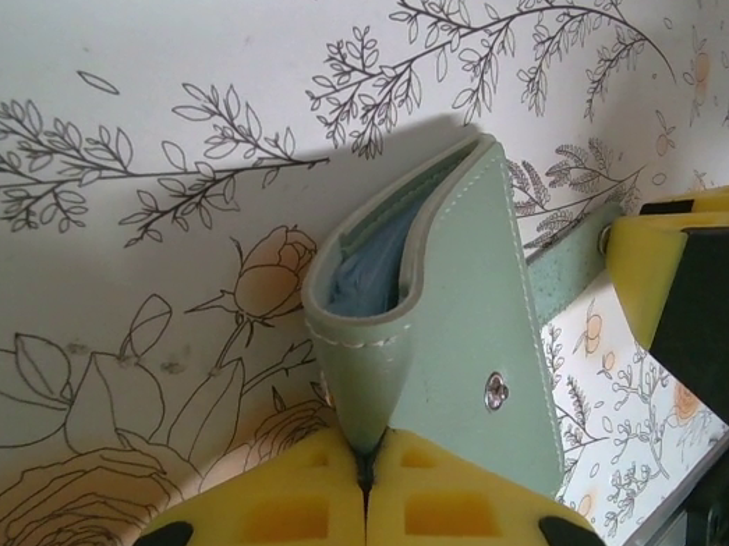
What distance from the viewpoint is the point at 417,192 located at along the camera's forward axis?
0.374 feet

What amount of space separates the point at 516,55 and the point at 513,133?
0.019m

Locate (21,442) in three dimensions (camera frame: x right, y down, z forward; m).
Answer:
(-0.050, 0.025, 0.079)

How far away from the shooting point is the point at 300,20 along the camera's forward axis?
0.318 feet

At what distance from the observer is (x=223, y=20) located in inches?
3.46

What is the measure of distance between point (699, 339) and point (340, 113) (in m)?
0.109

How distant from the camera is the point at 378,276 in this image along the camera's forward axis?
0.095m

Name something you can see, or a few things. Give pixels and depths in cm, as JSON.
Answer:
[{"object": "card holder", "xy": [462, 304], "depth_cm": 10.7}]

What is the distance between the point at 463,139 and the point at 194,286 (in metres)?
0.071

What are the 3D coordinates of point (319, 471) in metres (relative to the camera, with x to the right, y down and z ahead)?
(-0.006, 0.028, 0.076)

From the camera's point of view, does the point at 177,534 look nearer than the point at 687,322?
Yes

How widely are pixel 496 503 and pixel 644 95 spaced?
6.58 inches

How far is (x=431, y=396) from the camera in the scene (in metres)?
0.103

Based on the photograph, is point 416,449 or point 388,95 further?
point 388,95

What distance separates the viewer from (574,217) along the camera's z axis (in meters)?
0.167

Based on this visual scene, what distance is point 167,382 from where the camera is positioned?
3.60 inches

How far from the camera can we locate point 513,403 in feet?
0.418

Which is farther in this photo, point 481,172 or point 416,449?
point 481,172
